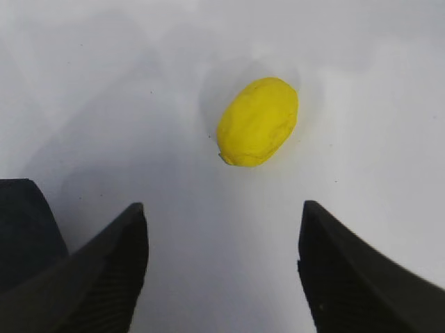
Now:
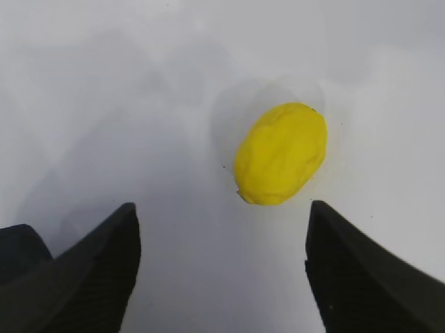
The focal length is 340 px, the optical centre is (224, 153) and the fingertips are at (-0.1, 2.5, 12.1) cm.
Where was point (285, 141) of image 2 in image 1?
[261, 107]
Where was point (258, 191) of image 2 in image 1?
[236, 151]
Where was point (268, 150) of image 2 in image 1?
[246, 115]
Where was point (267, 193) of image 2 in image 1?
[243, 153]
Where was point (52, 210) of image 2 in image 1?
[54, 171]
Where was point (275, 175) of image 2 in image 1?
[252, 136]
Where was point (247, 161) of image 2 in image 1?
[227, 125]
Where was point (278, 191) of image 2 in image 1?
[253, 151]
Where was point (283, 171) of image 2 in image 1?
[258, 132]
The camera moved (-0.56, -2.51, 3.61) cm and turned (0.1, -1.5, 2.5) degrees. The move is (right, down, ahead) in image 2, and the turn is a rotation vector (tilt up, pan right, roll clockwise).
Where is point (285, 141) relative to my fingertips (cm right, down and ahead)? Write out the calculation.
Same point in image 1: (261, 107)
Lens distortion: small
Without the rotation = (261, 107) rotated by (-0.1, 1.5, -2.5) degrees = (268, 106)
Disparity in y = 106 − 141 = -35 px
Pixels from centre = 106 − 153 = -47 px
Depth = (focal length × move down − pixels from centre × move ahead) / disparity = (340 × (-2.51) − (-47) × 3.61) / (-35) = (-853.4 − (-169.67)) / (-35) = -683.73 / (-35) = 19.5 cm
Right of the camera = (x − centre x) × depth / focal length = (285 − 224) × 19.5 / 340 = 3.5 cm
Down from the camera = (y − centre y) × depth / focal length = (141 − 153) × 19.5 / 340 = -0.7 cm
From the fingertips = (right, down, depth) − fingertips = (3.5, -0.7, 19.5) − (-0.1, 2.5, 12.1) = (3.6, -3.2, 7.4) cm
Between the fingers? no
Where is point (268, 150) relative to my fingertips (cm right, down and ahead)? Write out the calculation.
Same point in image 1: (246, 115)
Lens distortion: small
Without the rotation = (246, 115) rotated by (-0.1, 1.5, -2.5) degrees = (253, 114)
Disparity in y = 114 − 150 = -36 px
Pixels from centre = 114 − 153 = -39 px
Depth = (focal length × move down − pixels from centre × move ahead) / disparity = (340 × (-2.51) − (-39) × 3.61) / (-36) = (-853.4 − (-140.79)) / (-36) = -712.61 / (-36) = 19.8 cm
Right of the camera = (x − centre x) × depth / focal length = (268 − 224) × 19.8 / 340 = 2.6 cm
Down from the camera = (y − centre y) × depth / focal length = (150 − 153) × 19.8 / 340 = -0.2 cm
From the fingertips = (right, down, depth) − fingertips = (2.6, -0.2, 19.8) − (-0.1, 2.5, 12.1) = (2.7, -2.7, 7.7) cm
Between the fingers? no
